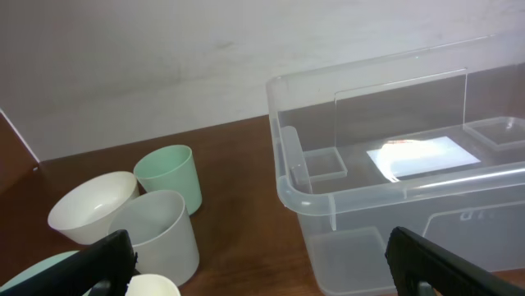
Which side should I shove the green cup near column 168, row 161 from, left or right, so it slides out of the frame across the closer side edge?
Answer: right
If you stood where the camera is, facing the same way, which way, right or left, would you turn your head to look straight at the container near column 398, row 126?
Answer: right
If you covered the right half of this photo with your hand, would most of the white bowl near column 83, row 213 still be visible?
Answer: yes
